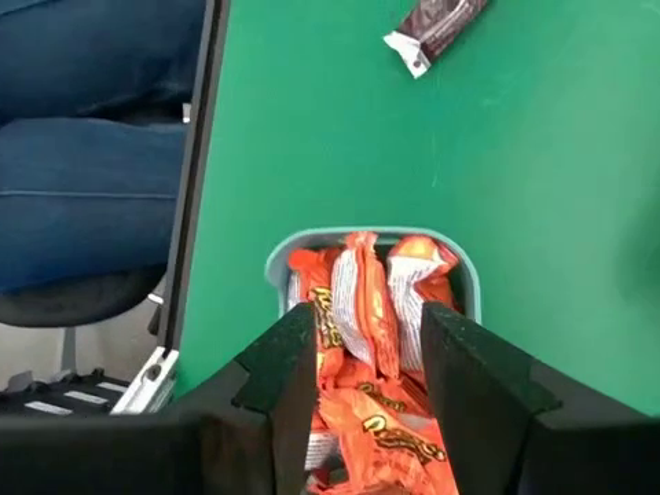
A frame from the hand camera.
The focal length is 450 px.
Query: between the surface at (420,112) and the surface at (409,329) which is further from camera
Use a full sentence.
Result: For the surface at (420,112) versus the surface at (409,329), the deeper object is the surface at (420,112).
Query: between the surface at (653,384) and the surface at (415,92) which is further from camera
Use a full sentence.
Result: For the surface at (653,384) versus the surface at (415,92), the deeper object is the surface at (415,92).
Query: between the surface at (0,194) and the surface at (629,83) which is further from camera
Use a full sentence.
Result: For the surface at (0,194) versus the surface at (629,83), the deeper object is the surface at (0,194).
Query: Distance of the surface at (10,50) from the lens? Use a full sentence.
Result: The camera sees the surface at (10,50) at a depth of 501 mm.
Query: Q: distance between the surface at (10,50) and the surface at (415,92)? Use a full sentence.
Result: Going straight from the surface at (10,50) to the surface at (415,92) covers 489 mm.
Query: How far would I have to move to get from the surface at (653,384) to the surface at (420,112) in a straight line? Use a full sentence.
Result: The straight-line distance between the surface at (653,384) and the surface at (420,112) is 193 mm.
